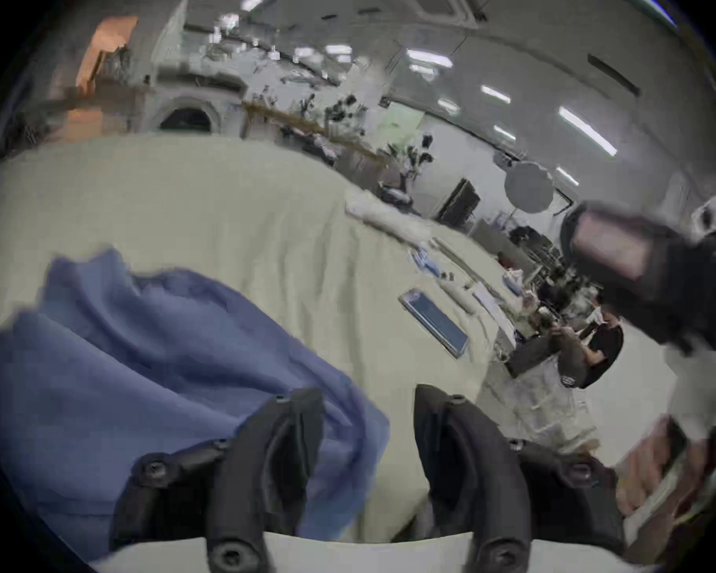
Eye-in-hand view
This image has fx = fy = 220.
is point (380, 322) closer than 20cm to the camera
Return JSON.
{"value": false}
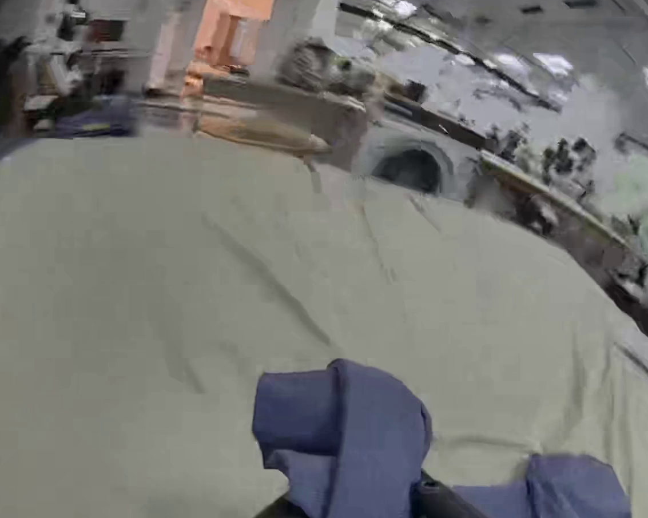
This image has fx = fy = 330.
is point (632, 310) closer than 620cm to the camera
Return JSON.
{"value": true}
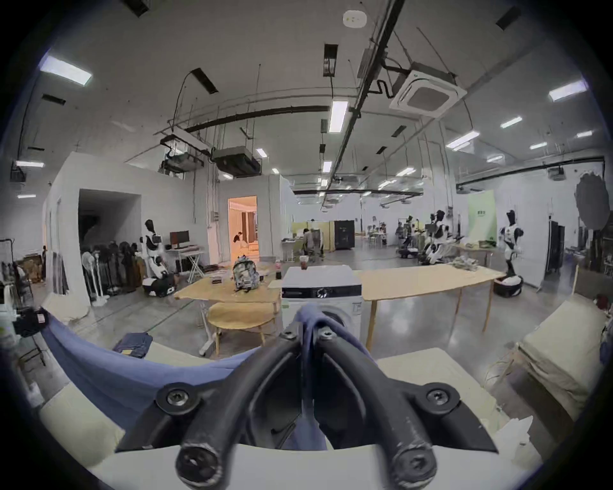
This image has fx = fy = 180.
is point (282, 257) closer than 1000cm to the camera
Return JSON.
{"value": true}
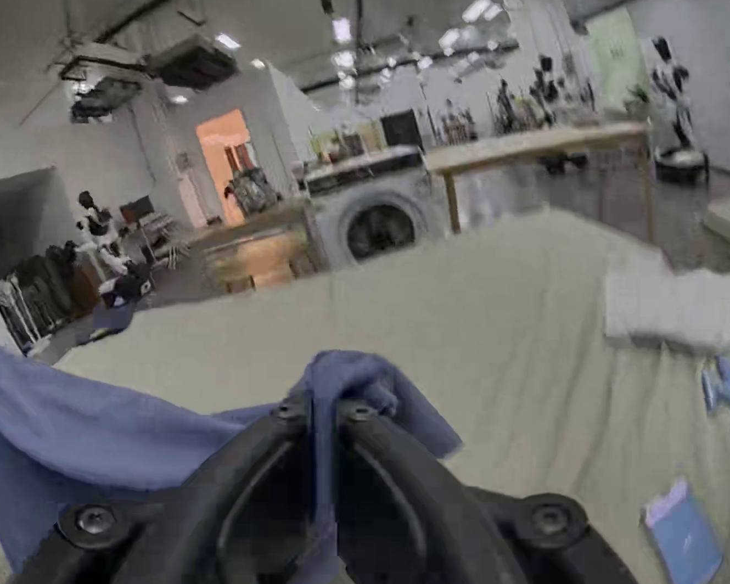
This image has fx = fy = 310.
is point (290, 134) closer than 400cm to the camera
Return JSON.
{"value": false}
